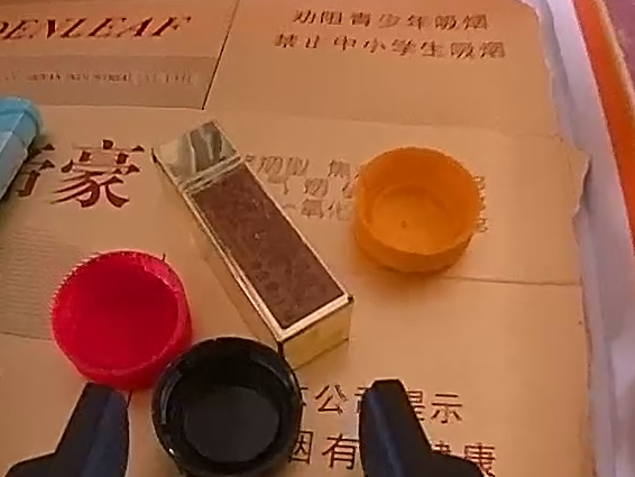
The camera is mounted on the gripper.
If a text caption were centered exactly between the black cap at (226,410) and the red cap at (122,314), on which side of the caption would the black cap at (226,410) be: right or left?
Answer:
right
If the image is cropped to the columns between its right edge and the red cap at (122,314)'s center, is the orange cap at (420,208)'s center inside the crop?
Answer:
yes
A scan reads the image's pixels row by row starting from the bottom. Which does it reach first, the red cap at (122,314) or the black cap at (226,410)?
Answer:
the black cap
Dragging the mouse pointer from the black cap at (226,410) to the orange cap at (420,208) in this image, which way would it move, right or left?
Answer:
right
